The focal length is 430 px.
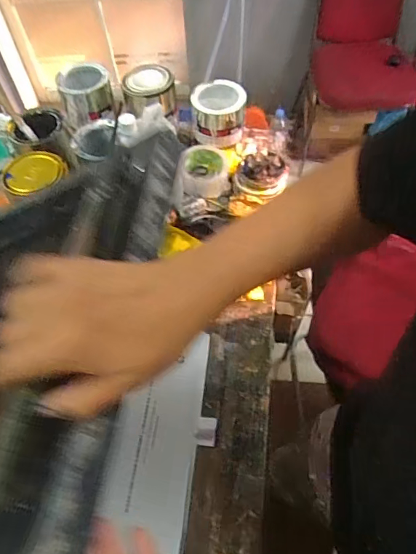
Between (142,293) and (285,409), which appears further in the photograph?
(285,409)

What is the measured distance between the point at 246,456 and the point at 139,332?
1.421 ft

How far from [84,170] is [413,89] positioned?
1372 millimetres

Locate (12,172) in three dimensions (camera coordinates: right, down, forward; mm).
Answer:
(-326, -174, 712)

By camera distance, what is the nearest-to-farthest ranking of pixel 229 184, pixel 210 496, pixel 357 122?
pixel 210 496 → pixel 229 184 → pixel 357 122

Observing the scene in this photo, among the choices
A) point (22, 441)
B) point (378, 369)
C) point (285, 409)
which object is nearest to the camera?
point (22, 441)

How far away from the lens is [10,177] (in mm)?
712

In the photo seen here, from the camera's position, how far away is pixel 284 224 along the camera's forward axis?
342mm

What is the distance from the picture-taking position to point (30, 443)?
0.838 ft

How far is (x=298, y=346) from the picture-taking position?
1.484 m

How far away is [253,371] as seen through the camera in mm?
691

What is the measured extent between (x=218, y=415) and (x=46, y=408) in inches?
16.89

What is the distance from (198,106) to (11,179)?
36.8cm

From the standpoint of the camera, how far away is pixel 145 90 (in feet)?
2.683

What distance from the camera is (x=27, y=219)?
562 mm

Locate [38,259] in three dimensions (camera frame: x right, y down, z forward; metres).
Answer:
(-0.117, -0.012, 0.293)

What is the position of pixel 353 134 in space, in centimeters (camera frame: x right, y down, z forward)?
(67.6, -66.6, 198.5)

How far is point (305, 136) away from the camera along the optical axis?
2.046m

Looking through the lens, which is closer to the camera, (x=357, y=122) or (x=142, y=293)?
(x=142, y=293)

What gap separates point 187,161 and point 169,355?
65.9 centimetres

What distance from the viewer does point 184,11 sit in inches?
81.47

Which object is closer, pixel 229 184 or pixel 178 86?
pixel 229 184

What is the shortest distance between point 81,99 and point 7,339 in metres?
0.725
